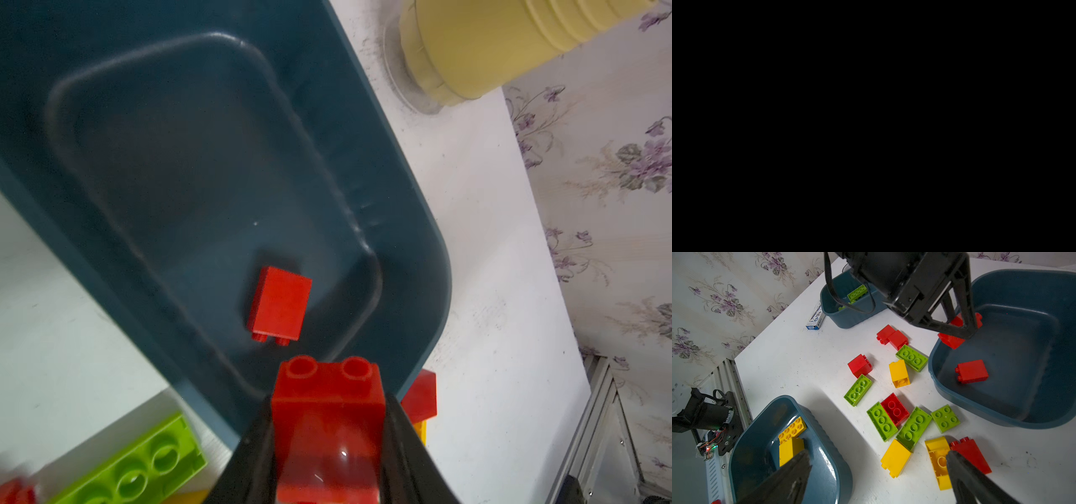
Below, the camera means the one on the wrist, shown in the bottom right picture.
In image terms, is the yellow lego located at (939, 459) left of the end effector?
No.
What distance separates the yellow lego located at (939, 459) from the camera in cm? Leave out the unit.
8.7
